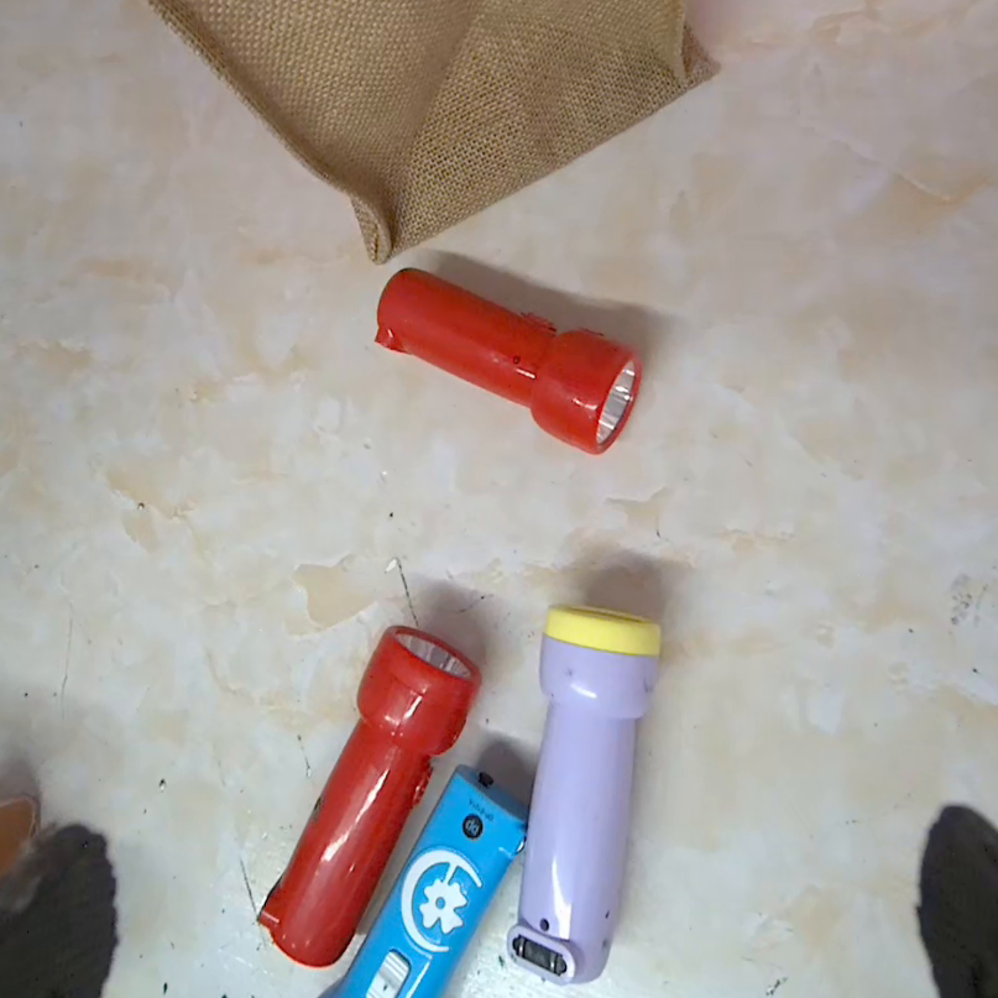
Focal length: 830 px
I'd like the distance from the camera to the red flashlight at column 417, row 688. Measure in inches. Roughly is fine.
About 13 in
Compared to 0.9 in, is the lilac flashlight at column 599, row 662 wider? Return a boolean.
True
At what distance from the camera does the lilac flashlight at column 599, row 662 appear (inches)? Roughly is fine.
About 12 in
